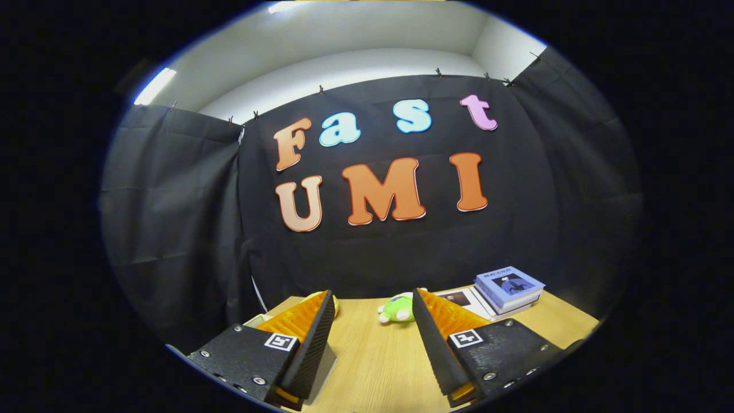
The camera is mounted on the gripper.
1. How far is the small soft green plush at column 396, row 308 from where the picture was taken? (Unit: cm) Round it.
The camera is 50 cm from the small soft green plush at column 396, row 308.
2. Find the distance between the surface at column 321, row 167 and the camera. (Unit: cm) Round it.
Depth: 93 cm.
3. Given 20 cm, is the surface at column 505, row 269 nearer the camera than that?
No.
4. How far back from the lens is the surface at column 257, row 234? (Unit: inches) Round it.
Estimated at 40 in.
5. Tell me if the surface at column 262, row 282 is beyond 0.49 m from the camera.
Yes.
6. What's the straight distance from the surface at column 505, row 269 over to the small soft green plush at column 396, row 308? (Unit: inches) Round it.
They're about 17 in apart.
